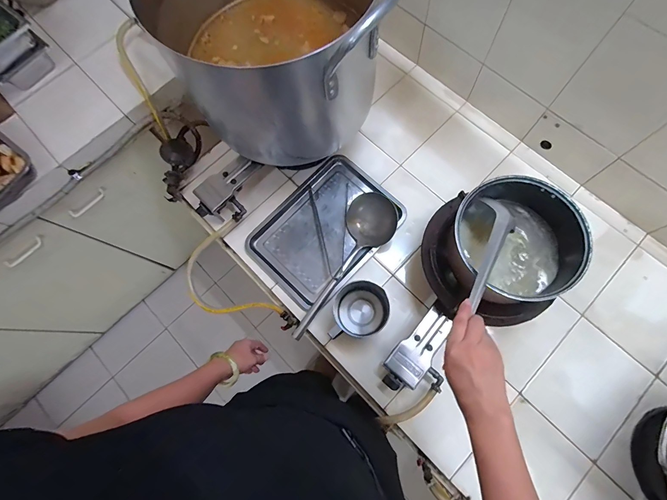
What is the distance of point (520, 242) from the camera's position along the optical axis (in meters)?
0.65

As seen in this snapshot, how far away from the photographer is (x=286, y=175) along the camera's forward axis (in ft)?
3.09

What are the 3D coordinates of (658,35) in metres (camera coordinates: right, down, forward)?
(0.563, -0.372, 0.536)

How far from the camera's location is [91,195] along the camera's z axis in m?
0.99

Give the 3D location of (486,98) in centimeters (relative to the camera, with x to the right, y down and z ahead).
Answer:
(43.0, -42.6, 89.7)

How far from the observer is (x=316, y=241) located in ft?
2.92

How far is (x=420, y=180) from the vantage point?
3.028ft

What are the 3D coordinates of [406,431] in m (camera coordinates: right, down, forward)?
(0.177, 0.434, 0.783)

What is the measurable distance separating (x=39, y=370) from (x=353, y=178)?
1462mm

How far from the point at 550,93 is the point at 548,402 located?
721 mm

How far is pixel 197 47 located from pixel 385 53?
545 millimetres

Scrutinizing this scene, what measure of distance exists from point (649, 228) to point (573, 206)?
1.384ft

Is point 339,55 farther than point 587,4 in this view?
No

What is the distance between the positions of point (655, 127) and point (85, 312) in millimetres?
1871

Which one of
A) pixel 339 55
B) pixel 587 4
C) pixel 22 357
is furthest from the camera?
pixel 22 357

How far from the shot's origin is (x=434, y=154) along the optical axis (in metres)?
0.93

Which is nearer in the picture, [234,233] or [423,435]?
[423,435]

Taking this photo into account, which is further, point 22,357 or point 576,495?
point 22,357

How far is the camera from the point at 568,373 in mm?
740

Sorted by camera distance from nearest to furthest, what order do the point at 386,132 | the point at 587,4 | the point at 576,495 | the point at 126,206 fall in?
the point at 587,4, the point at 576,495, the point at 386,132, the point at 126,206

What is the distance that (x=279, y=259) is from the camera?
0.88m

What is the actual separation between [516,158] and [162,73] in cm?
98.1

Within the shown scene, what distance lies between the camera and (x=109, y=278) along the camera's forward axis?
4.447 feet
